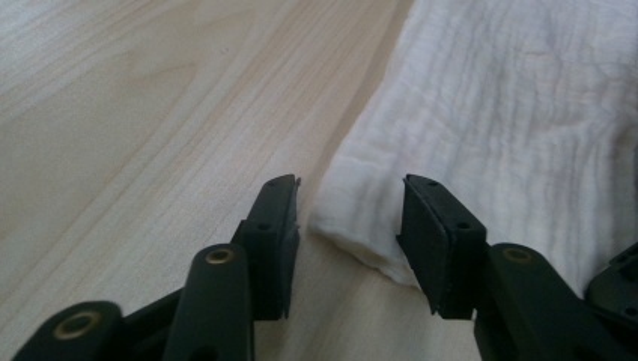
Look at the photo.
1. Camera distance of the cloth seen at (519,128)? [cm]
15.6 cm
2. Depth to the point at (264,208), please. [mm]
81 mm
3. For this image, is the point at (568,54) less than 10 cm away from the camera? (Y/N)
N
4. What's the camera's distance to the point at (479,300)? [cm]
7.2 cm
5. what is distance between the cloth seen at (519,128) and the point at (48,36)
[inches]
8.0 in
